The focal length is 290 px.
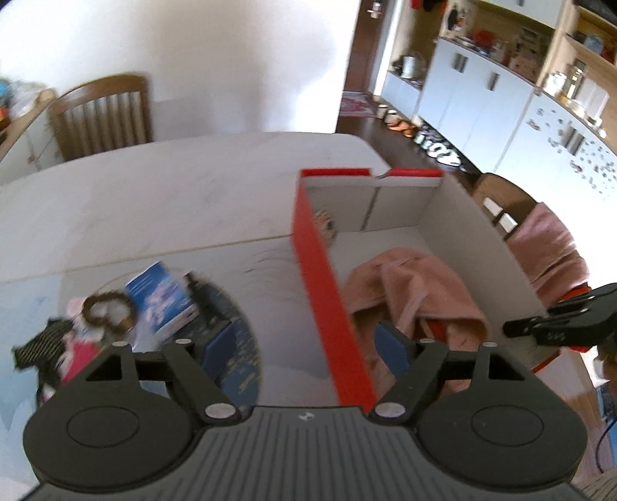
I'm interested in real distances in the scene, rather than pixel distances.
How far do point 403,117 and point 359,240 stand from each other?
8.444 feet

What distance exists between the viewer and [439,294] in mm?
290

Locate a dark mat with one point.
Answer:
[239, 347]

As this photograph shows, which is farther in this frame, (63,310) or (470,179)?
(470,179)

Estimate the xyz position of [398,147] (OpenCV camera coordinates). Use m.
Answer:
(0.760, -0.893, 2.155)

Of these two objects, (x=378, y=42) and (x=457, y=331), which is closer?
(x=457, y=331)

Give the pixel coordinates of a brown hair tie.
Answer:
[108, 312]

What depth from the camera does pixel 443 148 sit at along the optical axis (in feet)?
6.814

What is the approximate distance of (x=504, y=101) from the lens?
1.380m

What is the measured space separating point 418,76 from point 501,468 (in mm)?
2998

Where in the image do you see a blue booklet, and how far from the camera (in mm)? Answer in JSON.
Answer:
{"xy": [162, 297], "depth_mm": 275}

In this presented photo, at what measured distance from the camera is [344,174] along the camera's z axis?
0.318 m

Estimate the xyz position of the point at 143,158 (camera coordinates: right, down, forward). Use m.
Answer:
(-0.307, -0.186, 0.462)

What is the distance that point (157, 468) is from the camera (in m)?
0.037

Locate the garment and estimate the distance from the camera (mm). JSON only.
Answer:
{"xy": [417, 293], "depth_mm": 244}

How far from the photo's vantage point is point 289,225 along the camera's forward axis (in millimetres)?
400

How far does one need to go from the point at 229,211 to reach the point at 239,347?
0.662 feet

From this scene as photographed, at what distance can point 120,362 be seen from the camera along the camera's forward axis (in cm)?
7.8

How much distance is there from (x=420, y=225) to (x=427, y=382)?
0.390 metres

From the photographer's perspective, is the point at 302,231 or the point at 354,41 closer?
the point at 302,231

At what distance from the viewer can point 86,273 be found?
0.306 m
